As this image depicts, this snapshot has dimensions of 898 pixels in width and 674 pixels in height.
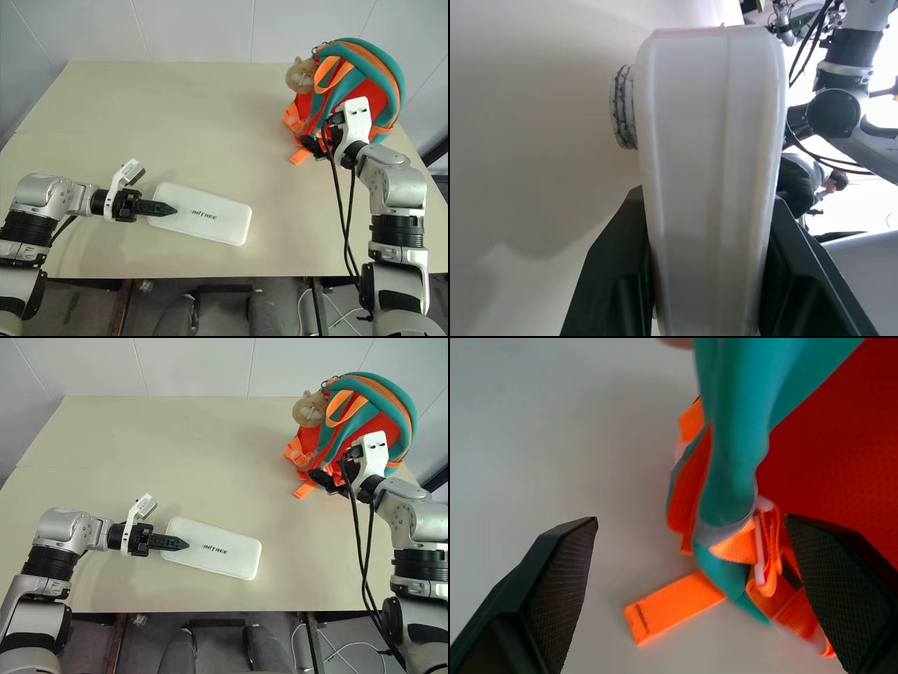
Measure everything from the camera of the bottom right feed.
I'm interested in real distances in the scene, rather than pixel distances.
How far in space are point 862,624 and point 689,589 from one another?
0.415ft

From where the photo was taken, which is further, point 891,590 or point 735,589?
point 735,589

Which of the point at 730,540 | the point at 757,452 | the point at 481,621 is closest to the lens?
the point at 481,621

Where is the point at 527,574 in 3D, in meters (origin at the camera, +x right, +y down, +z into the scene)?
(-0.032, 0.016, 0.062)

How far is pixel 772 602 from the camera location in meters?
0.152

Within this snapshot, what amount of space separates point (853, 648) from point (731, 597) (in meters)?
0.100

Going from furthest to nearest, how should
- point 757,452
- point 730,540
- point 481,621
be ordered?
point 730,540 → point 757,452 → point 481,621

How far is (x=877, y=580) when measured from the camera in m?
0.060

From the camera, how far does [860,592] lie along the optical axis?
0.210 ft

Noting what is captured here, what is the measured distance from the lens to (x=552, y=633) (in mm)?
65

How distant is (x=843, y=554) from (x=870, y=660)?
0.024 metres

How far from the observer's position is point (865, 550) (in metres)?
0.068

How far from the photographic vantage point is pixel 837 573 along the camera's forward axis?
0.072m

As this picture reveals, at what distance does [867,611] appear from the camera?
0.062 metres

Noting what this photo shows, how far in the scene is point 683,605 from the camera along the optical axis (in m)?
0.177

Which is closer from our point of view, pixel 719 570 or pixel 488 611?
pixel 488 611

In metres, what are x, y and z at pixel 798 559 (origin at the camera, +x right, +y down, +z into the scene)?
(0.044, 0.018, 0.095)

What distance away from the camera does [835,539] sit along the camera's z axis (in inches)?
2.87

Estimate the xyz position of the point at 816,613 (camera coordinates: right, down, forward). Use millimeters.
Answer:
(44, 33, 83)

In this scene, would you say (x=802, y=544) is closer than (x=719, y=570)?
Yes

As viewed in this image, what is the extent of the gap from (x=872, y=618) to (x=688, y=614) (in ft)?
0.415
